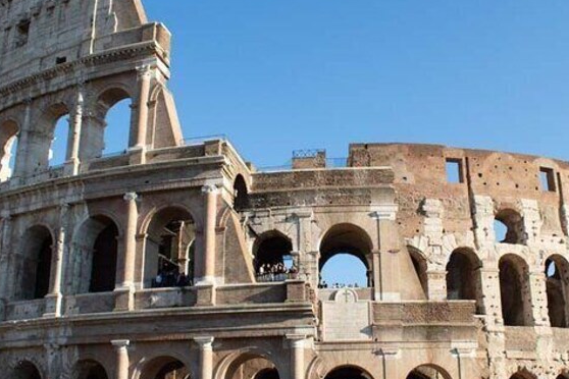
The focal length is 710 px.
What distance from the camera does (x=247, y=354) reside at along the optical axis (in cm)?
1918

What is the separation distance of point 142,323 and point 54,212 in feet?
16.8

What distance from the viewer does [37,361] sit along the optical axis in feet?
68.9

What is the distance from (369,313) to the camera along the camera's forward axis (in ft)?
70.7

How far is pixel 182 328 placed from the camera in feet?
64.0

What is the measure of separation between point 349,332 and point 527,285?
8075 millimetres

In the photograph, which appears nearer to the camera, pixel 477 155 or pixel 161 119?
pixel 161 119

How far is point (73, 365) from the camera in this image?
20.5m

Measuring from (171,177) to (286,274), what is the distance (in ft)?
15.7

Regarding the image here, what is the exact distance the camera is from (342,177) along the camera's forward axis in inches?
915

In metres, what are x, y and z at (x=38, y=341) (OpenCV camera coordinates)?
(-7.32, 4.54, 21.04)

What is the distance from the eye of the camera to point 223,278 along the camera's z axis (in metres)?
20.0

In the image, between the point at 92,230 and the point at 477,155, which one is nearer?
the point at 92,230

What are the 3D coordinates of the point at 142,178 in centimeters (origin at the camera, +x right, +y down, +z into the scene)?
(-427, -32, 2136)

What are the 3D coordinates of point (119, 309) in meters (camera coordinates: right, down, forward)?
(-4.71, 3.43, 20.23)

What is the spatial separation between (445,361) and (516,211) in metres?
7.84

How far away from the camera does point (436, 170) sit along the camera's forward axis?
2599 centimetres

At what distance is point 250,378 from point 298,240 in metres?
4.58

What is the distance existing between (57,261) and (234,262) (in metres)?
5.71

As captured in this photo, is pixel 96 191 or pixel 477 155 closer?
pixel 96 191

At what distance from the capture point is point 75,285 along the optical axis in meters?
21.5
